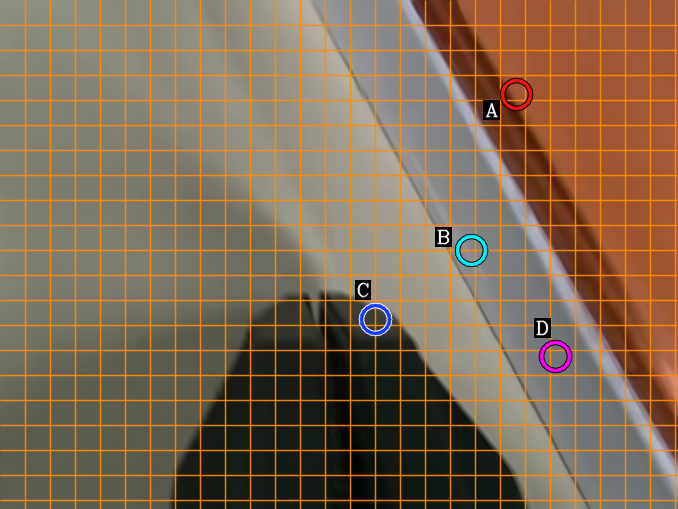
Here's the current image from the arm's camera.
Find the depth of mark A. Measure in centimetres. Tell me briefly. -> Mark A is at a depth of 11.3 centimetres.
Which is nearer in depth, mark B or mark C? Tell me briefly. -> Checking mark B against mark C, the one with less depth is mark C.
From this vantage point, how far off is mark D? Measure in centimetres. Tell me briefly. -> The z-distance from the camera to mark D is 11.4 centimetres.
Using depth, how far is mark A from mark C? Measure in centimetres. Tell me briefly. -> Between mark A and mark C, the distance is 4.8 centimetres.
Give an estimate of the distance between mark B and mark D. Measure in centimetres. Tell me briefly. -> From mark B to mark D it is 2.1 centimetres.
